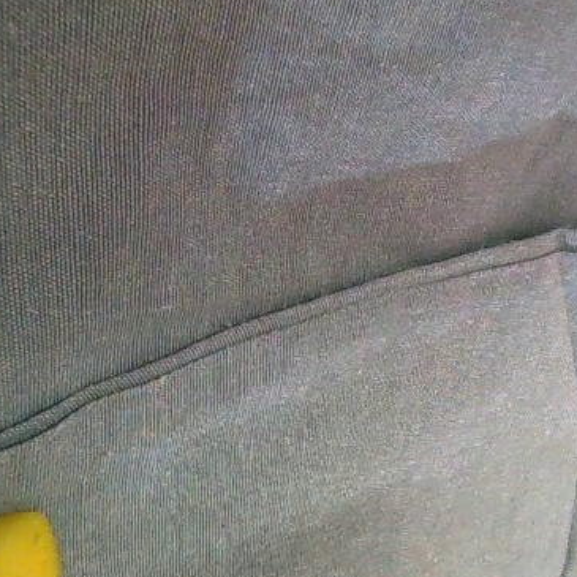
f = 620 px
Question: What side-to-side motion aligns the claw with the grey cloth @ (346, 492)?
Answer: Right by 0.6 cm.

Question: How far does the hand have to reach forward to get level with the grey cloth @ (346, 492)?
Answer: Approx. 2.8 cm.

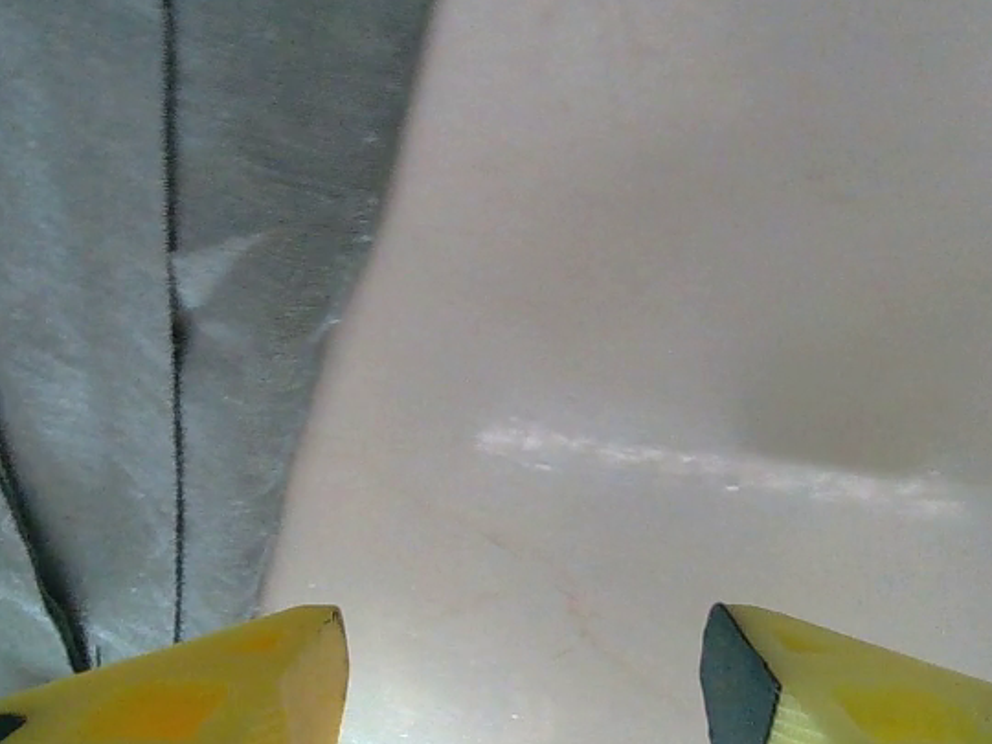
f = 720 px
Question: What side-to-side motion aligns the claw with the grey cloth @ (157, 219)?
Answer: Left by 6.2 cm.

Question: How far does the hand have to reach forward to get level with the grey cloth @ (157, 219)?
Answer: Approx. 5.0 cm.

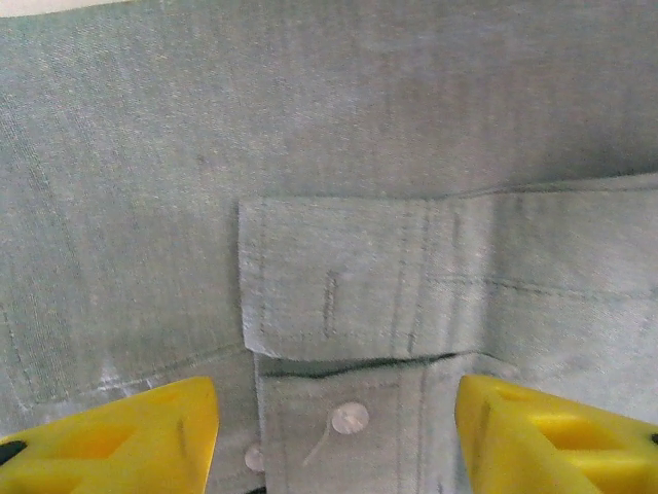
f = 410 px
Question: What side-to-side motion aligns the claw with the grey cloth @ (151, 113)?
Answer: Left by 5.0 cm.

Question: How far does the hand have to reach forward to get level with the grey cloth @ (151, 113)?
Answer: Approx. 4.3 cm.

